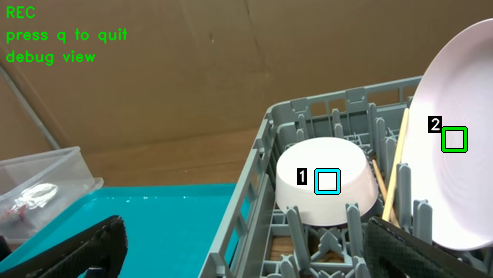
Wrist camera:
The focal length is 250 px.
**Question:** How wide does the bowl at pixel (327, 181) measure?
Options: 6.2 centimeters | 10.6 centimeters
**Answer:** 10.6 centimeters

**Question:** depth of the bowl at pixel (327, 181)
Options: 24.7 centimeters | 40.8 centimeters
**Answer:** 24.7 centimeters

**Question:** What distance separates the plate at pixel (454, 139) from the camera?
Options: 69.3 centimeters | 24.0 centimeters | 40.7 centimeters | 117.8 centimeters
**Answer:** 24.0 centimeters

